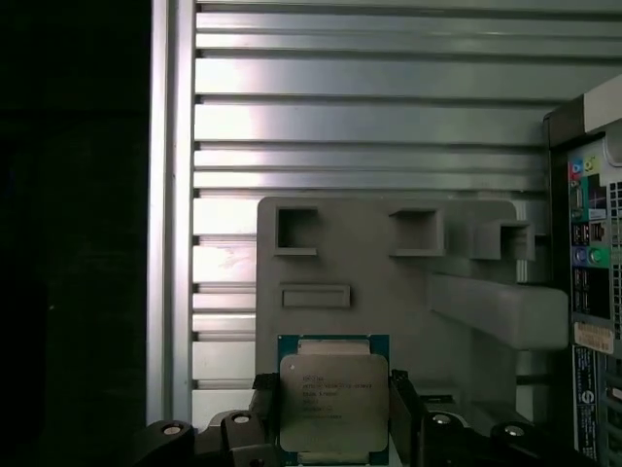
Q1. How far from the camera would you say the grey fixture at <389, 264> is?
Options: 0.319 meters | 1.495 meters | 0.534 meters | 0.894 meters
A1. 0.319 meters

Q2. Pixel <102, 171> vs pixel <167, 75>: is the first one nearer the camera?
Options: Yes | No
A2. No

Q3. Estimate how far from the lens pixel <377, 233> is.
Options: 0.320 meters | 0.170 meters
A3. 0.320 meters

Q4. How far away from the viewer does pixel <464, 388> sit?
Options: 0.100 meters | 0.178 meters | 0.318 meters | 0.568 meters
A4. 0.318 meters

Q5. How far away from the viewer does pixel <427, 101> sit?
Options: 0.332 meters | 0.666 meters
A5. 0.332 meters

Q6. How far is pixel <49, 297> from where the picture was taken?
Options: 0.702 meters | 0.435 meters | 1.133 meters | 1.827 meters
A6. 1.133 meters

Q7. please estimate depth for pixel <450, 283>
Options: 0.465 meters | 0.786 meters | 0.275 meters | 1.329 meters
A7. 0.275 meters

